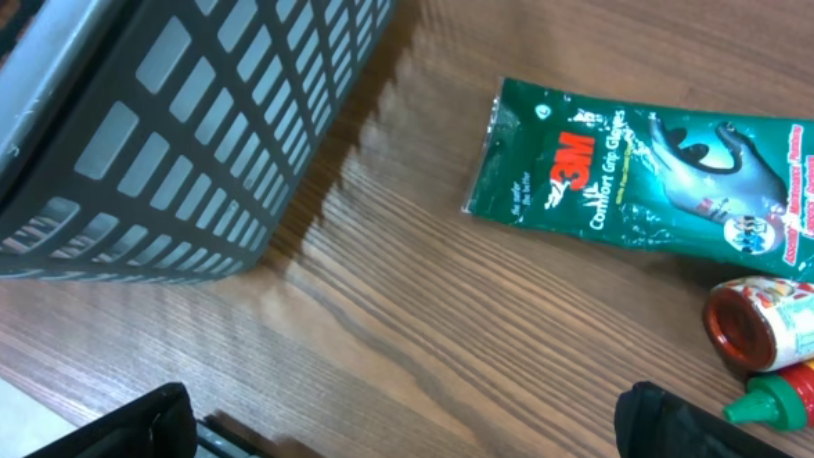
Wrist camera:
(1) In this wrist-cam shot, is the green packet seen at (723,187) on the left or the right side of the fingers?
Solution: right
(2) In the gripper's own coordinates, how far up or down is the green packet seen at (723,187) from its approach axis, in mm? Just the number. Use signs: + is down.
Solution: 35
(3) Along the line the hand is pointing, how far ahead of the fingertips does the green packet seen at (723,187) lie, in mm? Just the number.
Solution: 257
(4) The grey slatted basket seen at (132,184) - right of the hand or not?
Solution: No
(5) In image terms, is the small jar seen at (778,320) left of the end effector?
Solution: No
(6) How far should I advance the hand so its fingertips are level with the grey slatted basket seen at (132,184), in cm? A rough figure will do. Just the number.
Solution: 10
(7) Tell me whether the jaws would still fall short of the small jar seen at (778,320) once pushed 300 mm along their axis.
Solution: No
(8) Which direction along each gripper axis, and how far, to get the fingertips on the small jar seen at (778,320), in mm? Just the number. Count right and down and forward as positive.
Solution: (246, 101, 176)
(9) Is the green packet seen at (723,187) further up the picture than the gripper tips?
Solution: Yes
